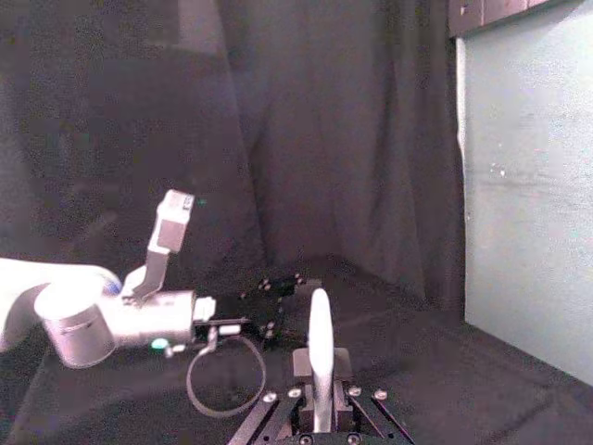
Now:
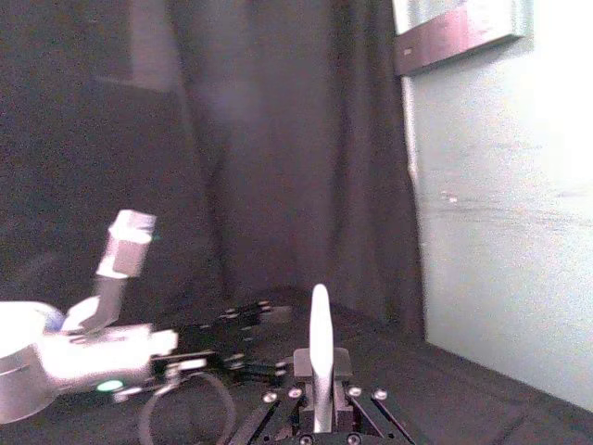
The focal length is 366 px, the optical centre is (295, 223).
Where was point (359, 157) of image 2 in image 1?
[403, 125]
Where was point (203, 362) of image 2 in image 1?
[239, 328]
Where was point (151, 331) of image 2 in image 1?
[193, 298]
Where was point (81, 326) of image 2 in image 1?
[133, 292]
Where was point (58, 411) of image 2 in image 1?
[120, 356]
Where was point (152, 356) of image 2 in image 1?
[193, 321]
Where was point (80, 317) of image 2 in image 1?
[132, 284]
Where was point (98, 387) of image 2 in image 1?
[149, 343]
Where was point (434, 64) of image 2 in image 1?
[491, 24]
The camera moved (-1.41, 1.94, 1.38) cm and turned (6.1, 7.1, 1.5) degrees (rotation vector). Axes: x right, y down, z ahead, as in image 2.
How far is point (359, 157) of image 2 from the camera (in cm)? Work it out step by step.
Match in image 1: (403, 125)
Lens distortion: small
With the camera's turn undone = (403, 125) rotated by (-6.1, -7.1, -1.5) degrees = (351, 166)
Parallax in y = 166 - 157 = 9 px, too small to triangulate
Depth by eye ~ 88.3 cm
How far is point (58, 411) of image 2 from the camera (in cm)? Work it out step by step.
Match in image 1: (120, 356)
Lens distortion: small
With the camera's turn undone = (120, 356) rotated by (-6.1, -7.1, -1.5) degrees = (54, 420)
Parallax in y = 420 - 411 = 9 px, too small to triangulate
Depth by eye ~ 49.0 cm
